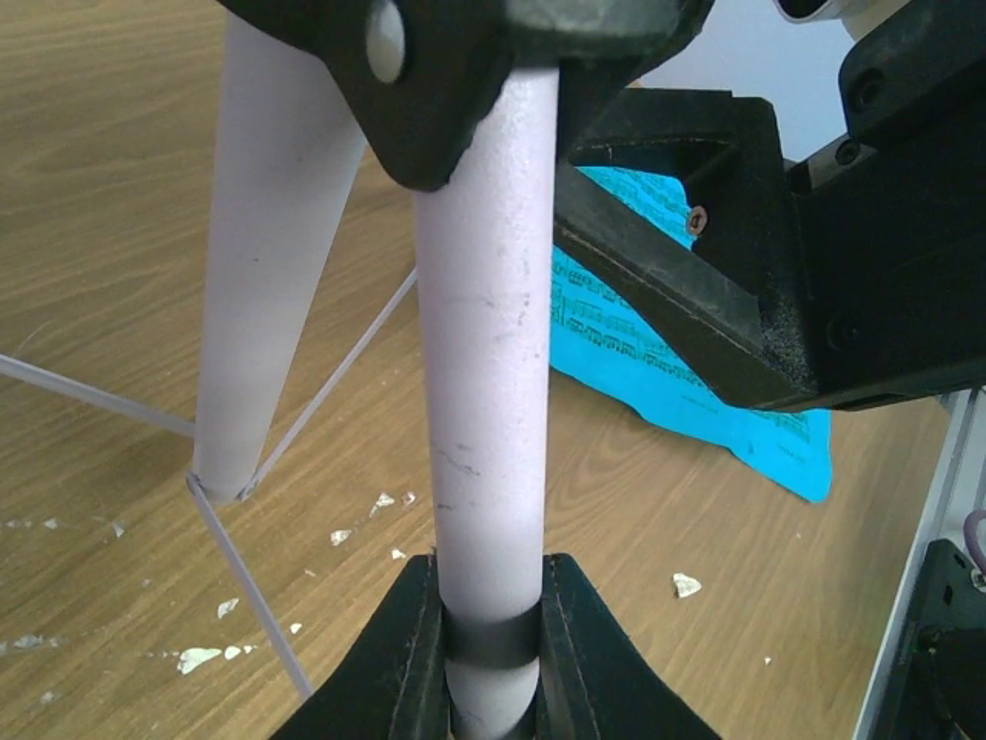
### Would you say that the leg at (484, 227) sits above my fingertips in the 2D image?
yes

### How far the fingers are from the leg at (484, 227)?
2.5 inches

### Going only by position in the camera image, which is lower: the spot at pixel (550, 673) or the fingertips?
the spot at pixel (550, 673)

